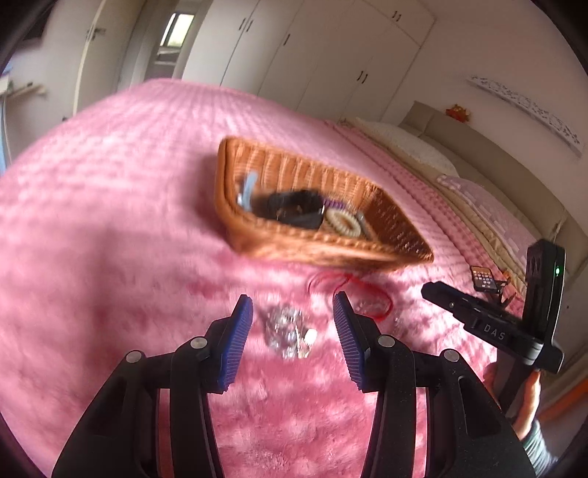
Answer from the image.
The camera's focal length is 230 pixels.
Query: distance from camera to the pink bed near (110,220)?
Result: The distance between the lens and the pink bed near (110,220) is 0.163 metres.
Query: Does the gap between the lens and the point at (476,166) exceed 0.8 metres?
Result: Yes
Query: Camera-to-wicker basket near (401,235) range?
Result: The camera's distance to the wicker basket near (401,235) comes out to 0.326 metres.
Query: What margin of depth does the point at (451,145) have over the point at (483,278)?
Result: Compared with the point at (483,278), the point at (451,145) is farther from the lens by 0.812 metres.
